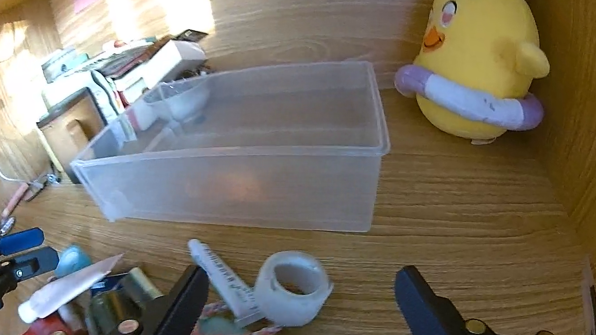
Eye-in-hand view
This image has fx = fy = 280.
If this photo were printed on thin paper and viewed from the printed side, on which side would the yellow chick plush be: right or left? Right
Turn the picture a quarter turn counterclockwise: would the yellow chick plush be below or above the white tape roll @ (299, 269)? Above
